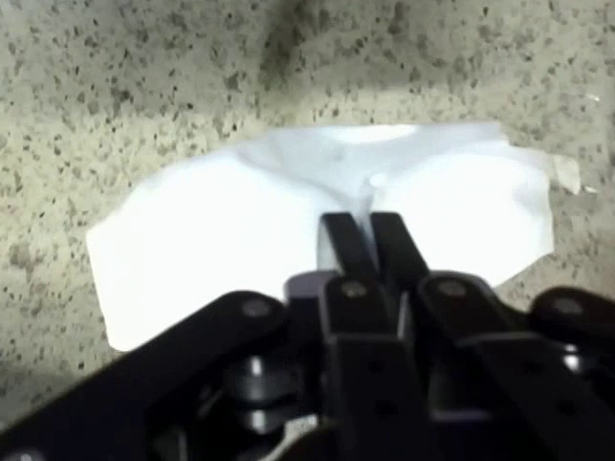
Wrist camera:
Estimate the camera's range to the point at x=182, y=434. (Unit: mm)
The camera is 105 millimetres from the point at x=182, y=434.
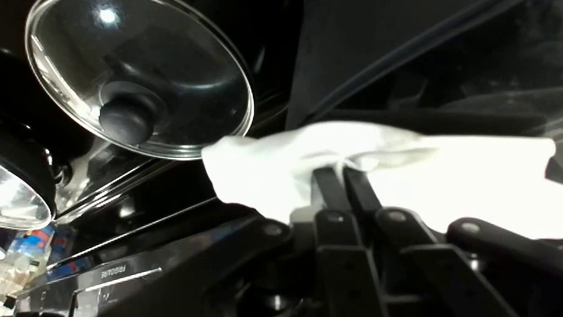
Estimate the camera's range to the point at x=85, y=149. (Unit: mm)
The camera is 714 millimetres from the point at x=85, y=149.
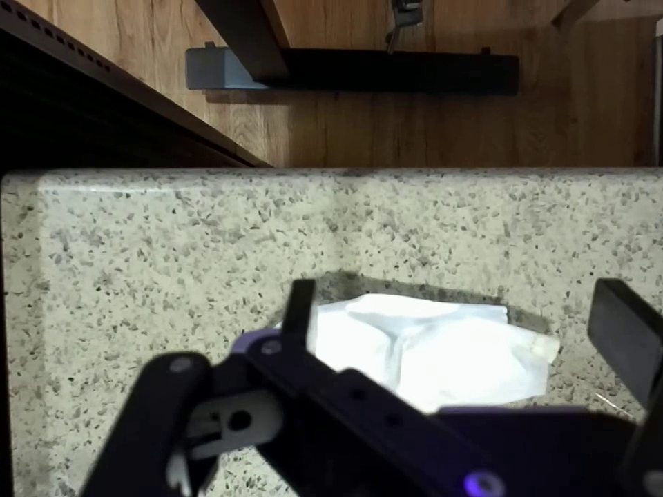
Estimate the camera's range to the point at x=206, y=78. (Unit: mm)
The camera is 1050 millimetres from the point at x=206, y=78.
